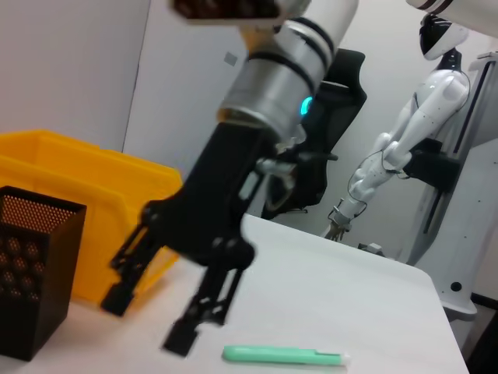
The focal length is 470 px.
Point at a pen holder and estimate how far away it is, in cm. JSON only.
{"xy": [45, 282], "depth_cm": 35.1}
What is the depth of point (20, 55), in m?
0.586
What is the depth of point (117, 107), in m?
0.884
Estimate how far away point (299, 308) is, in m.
0.560
